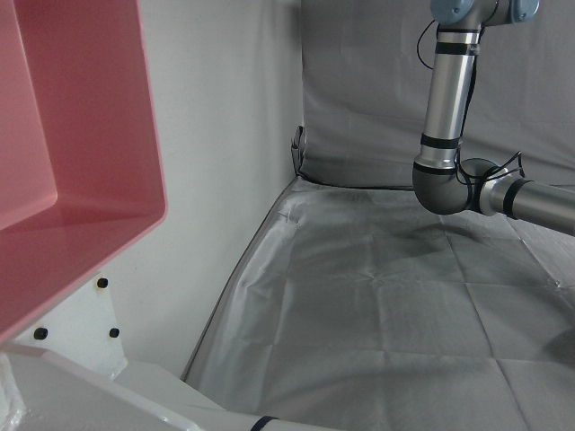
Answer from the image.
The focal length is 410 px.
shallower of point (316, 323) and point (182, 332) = point (182, 332)
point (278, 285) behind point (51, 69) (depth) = 50.2 centimetres
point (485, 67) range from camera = 120.5 centimetres
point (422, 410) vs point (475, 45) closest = point (422, 410)
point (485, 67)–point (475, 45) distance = 48.8 centimetres
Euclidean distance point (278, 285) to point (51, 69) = 58.6 centimetres
